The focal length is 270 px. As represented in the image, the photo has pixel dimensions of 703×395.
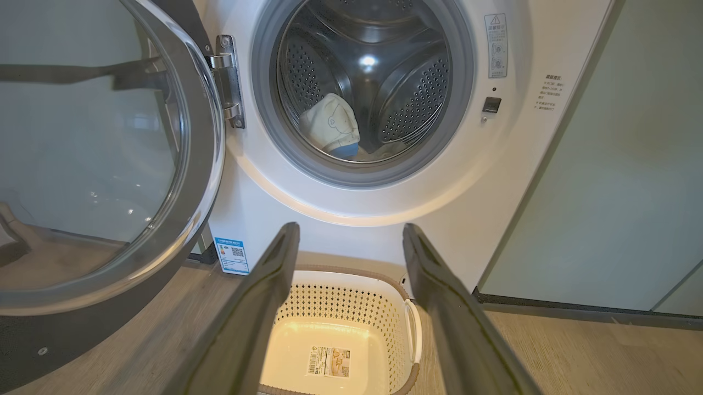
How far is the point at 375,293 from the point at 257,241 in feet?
0.92

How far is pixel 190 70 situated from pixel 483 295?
70.9cm

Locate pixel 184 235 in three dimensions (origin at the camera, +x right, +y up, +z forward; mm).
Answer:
(-182, -49, 294)

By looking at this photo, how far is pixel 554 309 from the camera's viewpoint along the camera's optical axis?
67.2 centimetres

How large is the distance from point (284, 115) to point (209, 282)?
48.9 cm

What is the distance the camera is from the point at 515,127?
40.6 centimetres

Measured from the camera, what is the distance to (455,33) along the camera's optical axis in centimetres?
36.4

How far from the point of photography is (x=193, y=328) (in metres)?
0.59

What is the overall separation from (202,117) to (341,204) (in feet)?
0.96

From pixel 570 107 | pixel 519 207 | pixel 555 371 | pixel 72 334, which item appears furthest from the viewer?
pixel 555 371

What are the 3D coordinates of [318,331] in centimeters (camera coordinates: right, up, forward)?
(-7.1, -30.7, 59.3)

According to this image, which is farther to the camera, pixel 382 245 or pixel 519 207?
pixel 382 245

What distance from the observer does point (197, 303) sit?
639 mm

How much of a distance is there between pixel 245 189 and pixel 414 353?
409 millimetres

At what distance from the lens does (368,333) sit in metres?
0.59

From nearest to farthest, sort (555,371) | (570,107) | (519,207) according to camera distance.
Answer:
(570,107)
(519,207)
(555,371)

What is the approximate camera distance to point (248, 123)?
471 mm

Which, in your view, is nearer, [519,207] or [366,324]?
[519,207]

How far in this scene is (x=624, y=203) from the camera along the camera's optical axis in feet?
1.49

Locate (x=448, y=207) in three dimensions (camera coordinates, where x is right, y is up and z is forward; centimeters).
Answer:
(17.8, -3.0, 49.5)

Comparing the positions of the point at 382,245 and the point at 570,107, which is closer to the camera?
the point at 570,107

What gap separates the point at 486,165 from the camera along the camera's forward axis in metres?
0.45

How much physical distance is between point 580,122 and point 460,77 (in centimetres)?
19.1
